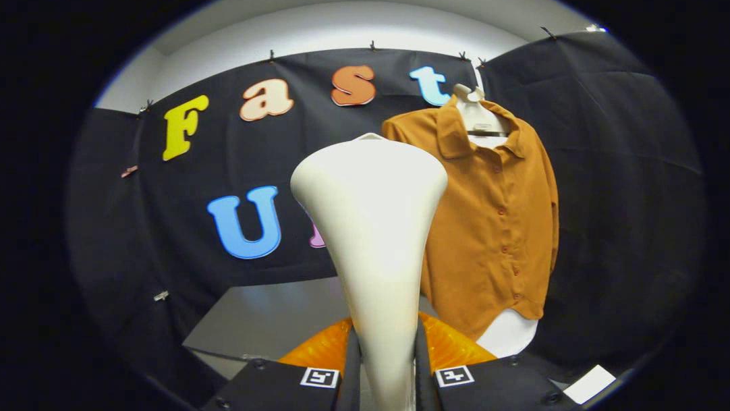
**Question:** How far is the spot at <264, 165> from me, looking through this camera (centimetres)? Round it. Answer in JSON.
**Answer:** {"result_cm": 82}

**Question:** What's the 3D distance the spot at <241, 190> to the spot at <206, 171> (centimetres)? Round it. Answer in JSON.
**Answer:** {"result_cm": 20}

**Question:** So how far away from us is the spot at <241, 190> in this picture (centimetres)? Round it. Answer in JSON.
**Answer:** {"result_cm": 80}

**Question:** Work out how far the spot at <268, 154> is from the camera's viewpoint. Use centimetres. Round it. Answer in JSON.
**Answer:** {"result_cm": 82}

**Question:** The spot at <268, 154> and the spot at <517, 124>: distance (centimetres)? Round it. Answer in JSON.
**Answer:** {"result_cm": 86}

